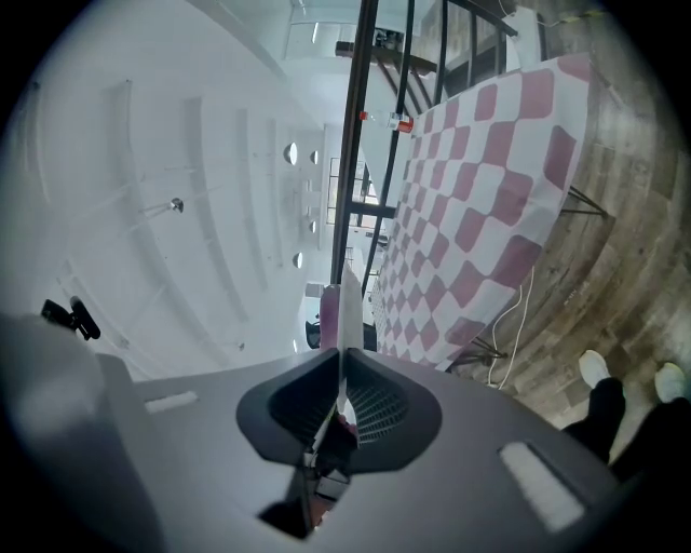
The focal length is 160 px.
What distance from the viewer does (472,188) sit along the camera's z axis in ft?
0.91

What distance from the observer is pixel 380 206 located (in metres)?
0.85

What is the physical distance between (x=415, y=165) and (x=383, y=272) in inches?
22.16

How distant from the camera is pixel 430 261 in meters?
0.45

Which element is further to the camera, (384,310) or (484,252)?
(384,310)

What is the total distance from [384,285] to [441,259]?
489 mm

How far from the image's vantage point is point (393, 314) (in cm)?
70.4

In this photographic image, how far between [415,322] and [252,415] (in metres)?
0.54

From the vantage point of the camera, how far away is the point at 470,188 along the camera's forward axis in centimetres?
28.3

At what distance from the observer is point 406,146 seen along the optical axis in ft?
2.25

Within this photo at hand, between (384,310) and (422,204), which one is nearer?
(422,204)

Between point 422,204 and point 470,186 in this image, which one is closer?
point 470,186

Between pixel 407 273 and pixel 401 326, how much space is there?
209 millimetres

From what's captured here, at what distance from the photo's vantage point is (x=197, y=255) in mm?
2562

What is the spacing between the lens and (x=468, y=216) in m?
0.30

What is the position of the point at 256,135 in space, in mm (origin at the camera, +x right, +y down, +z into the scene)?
(-2313, -3588, 3169)

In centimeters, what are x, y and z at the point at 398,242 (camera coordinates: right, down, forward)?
(24.3, -14.3, 71.7)

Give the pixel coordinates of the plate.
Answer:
[343,309]
